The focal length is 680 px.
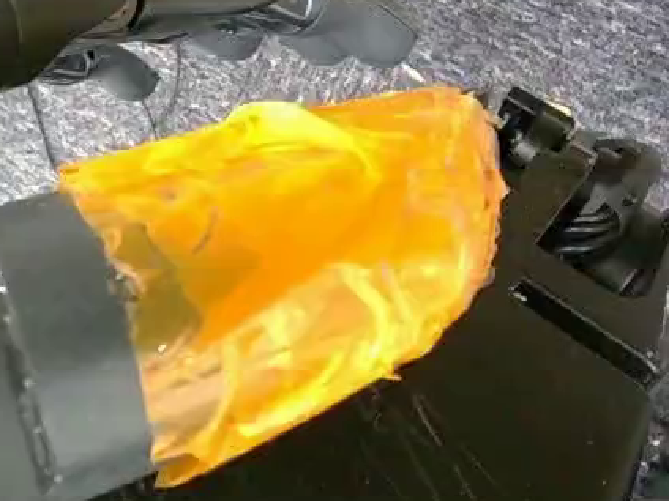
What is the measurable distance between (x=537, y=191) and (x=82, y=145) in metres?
0.628

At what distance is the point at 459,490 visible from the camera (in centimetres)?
12.1

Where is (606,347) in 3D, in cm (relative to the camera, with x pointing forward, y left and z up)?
(15.8, -5.9, -2.1)

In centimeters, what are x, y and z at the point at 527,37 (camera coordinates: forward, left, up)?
(54.1, -14.7, 16.6)

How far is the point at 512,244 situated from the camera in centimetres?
17.0

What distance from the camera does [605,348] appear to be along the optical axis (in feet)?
0.518

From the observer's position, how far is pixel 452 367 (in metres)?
0.138

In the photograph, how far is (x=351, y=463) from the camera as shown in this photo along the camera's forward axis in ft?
0.387

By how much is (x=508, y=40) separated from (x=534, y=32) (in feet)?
0.062

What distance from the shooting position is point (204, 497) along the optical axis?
0.107m

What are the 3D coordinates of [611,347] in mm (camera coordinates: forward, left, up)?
(158, -60, -21)

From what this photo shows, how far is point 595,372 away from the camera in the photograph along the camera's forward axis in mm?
150

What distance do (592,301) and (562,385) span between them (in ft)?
0.098

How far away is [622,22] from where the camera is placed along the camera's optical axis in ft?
1.698

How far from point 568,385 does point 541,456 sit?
19 millimetres

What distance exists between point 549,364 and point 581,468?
2.2cm

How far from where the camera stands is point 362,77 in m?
0.590

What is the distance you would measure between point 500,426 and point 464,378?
1.1cm
